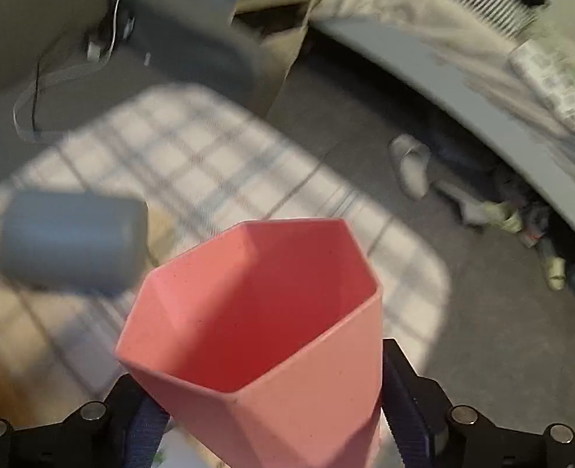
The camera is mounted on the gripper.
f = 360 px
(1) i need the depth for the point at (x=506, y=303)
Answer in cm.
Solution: I'd say 106.8 centimetres.
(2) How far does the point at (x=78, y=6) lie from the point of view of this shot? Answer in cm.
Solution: 61.7 centimetres or so.
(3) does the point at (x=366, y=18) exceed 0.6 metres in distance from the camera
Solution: yes
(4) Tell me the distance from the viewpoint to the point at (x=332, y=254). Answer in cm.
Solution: The point at (x=332, y=254) sits about 10.7 centimetres away.
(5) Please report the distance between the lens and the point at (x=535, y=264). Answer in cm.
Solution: Around 123.6 centimetres.
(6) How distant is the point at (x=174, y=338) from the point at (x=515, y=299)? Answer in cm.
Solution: Around 132.4 centimetres, point to point.
